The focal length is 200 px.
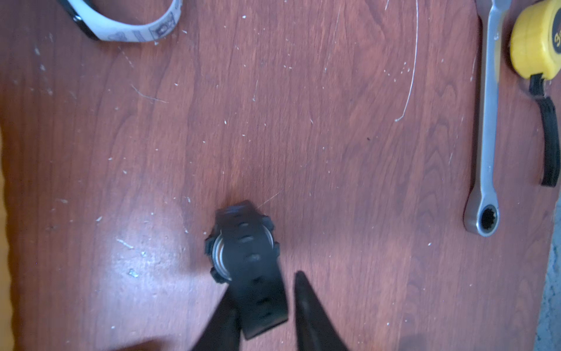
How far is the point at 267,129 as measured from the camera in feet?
0.443

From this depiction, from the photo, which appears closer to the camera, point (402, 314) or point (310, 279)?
point (310, 279)

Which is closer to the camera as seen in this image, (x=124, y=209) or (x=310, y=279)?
(x=124, y=209)

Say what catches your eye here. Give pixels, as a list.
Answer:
- black watch [245,242]

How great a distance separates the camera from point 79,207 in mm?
106

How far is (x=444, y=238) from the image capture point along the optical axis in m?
0.196

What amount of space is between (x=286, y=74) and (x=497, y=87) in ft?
0.706

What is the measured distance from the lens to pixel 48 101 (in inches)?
3.95

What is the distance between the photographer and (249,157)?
13.3 centimetres

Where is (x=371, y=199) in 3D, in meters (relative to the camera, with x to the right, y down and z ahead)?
(0.085, 0.021, 0.165)

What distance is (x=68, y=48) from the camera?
101 millimetres

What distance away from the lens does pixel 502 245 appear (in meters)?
0.225

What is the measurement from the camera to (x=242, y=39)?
12.7 centimetres

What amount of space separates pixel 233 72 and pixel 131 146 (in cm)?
7.4

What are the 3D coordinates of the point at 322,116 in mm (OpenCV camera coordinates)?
(39, -39, 147)

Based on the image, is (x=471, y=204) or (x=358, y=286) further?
(x=471, y=204)

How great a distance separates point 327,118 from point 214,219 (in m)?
0.106

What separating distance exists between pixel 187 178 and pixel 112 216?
0.044 metres
